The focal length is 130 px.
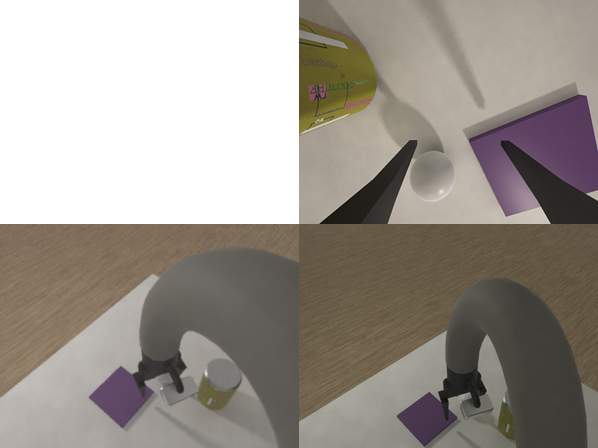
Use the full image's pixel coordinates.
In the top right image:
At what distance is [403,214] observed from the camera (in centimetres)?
17.1

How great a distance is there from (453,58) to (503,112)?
0.069m

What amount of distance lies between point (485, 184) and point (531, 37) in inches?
6.07

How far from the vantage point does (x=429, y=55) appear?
0.115 m

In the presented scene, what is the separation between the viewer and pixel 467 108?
127mm

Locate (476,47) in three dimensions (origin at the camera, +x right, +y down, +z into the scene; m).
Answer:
(0.024, -0.055, 0.111)

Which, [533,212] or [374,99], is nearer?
[374,99]

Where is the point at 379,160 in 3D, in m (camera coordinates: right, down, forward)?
(-0.078, 0.055, 0.148)

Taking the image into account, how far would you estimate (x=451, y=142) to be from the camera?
5.44 inches

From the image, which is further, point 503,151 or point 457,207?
point 457,207

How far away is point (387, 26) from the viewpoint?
0.109m

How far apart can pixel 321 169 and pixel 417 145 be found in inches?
4.85

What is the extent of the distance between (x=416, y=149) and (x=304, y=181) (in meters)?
0.151

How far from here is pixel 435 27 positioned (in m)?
0.108

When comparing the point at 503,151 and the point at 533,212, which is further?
the point at 533,212

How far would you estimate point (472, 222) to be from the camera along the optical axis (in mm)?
170

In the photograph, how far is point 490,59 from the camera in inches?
4.48
